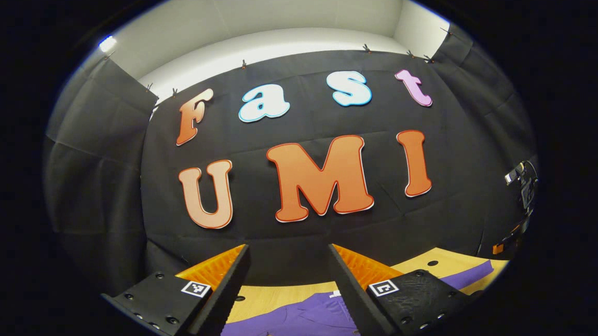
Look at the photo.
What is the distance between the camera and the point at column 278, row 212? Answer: 62.9 cm
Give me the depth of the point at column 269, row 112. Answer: 72.0 cm
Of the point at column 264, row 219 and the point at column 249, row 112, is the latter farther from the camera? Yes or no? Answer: Yes
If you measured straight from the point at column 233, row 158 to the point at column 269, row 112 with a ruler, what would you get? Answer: 28.8 cm
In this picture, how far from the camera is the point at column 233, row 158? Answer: 69.8 cm
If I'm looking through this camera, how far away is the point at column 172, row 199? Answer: 69.0 cm
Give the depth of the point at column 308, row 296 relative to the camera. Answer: 50.1 cm
